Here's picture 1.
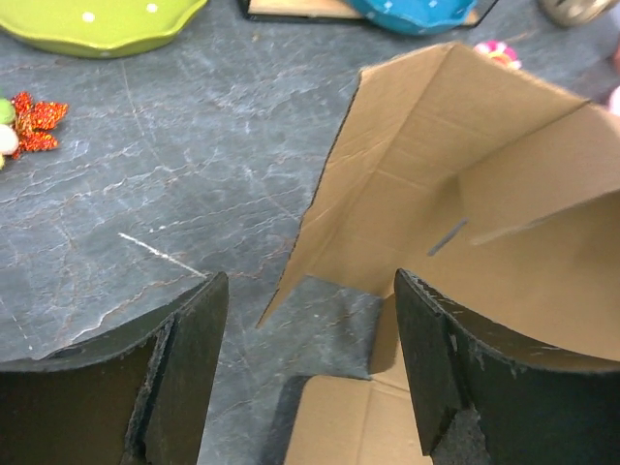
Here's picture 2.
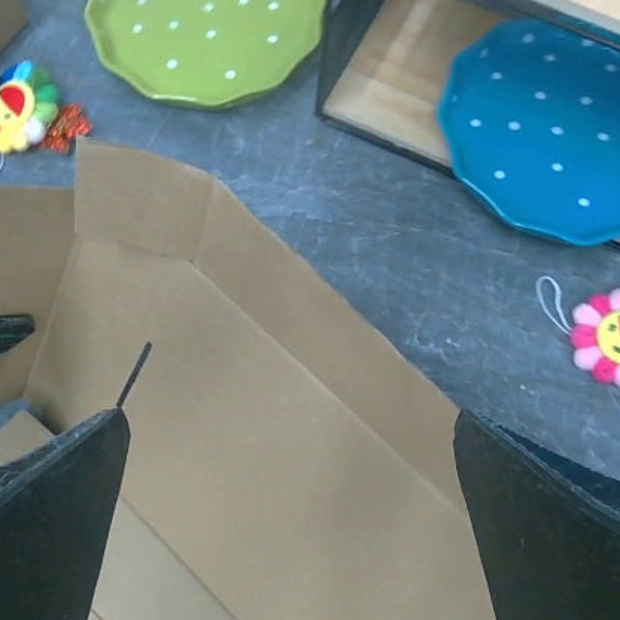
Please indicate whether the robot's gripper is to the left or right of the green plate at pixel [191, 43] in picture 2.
right

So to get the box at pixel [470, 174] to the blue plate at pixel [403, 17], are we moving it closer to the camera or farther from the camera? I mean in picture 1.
farther

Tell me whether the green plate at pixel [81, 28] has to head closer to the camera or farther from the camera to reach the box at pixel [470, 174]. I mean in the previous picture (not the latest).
closer

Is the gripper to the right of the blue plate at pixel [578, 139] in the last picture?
no

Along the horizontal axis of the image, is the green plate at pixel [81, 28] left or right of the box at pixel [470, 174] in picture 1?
left

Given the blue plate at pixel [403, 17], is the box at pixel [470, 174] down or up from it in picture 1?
down

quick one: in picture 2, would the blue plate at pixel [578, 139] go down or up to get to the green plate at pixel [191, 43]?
up

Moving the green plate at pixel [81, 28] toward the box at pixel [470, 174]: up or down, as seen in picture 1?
down

